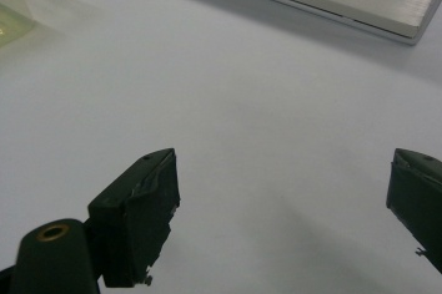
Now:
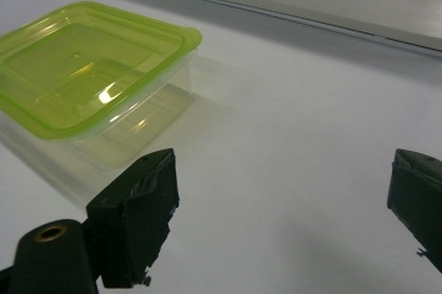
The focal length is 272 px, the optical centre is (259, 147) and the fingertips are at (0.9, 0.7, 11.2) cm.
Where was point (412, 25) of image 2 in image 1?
[379, 8]
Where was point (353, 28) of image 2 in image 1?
[324, 8]
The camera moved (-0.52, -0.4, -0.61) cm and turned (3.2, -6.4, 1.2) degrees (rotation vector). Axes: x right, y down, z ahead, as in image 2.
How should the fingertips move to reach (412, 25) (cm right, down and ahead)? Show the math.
Match in image 1: (379, 8)
Lens distortion: small
With the camera's turn undone = (379, 8) rotated by (-3.2, 6.4, -1.2) degrees = (410, 17)
Parallax in y = 17 - 25 = -8 px, too small to triangulate
Depth by eye: about 22.4 cm
Right of the camera: about 12.8 cm
Down from the camera: about -10.2 cm
Offset = (right, down, depth) - fingertips = (12.8, -10.2, 22.4) - (0.9, 0.7, 11.2) = (11.9, -10.9, 11.2) cm
Would the fingertips close on that exact spot? no
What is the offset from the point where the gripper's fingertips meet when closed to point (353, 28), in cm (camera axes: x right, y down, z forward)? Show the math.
Match in image 1: (324, 8)
Lens distortion: small
With the camera's turn undone = (324, 8) rotated by (-3.2, 6.4, -1.2) degrees = (352, 21)
Parallax in y = 21 - 28 = -7 px, too small to triangulate
Depth by eye: about 24.3 cm
Right of the camera: about 8.5 cm
Down from the camera: about -10.8 cm
Offset = (right, down, depth) - fingertips = (8.5, -10.8, 24.3) - (0.9, 0.7, 11.2) = (7.6, -11.5, 13.1) cm
Would the fingertips close on that exact spot? no
